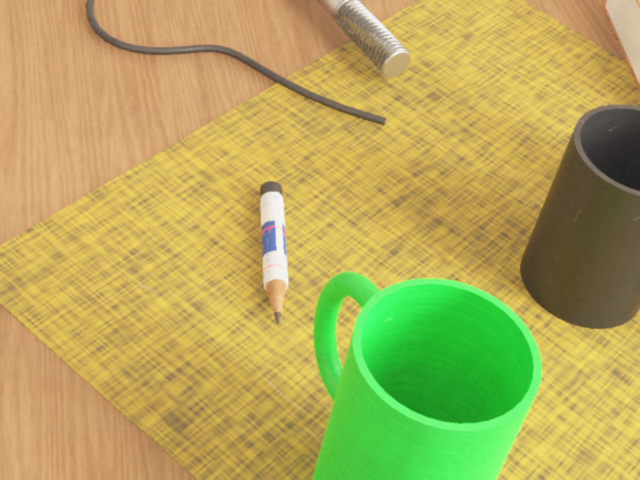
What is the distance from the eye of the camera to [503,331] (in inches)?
17.79

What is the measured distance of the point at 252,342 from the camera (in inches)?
21.84

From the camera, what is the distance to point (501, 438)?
419 mm

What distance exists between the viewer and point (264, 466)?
0.509 meters

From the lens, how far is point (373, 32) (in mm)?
698

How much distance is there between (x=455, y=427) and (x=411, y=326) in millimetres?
70

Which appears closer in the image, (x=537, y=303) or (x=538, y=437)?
(x=538, y=437)

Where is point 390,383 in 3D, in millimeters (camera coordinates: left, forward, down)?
(-29, 494, 60)

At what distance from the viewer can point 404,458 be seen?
0.422 meters

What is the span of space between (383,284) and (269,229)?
0.063 meters

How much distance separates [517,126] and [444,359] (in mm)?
252

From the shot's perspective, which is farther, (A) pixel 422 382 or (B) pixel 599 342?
(B) pixel 599 342

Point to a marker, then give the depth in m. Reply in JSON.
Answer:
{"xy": [273, 245], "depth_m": 0.584}

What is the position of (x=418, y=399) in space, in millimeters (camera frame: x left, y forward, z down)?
(-42, 502, 67)

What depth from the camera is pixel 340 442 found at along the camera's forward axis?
447mm

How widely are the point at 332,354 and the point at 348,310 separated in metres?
0.072

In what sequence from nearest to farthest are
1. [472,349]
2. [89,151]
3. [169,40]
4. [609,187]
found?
[472,349] < [609,187] < [89,151] < [169,40]

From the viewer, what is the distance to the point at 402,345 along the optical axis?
47.6 centimetres
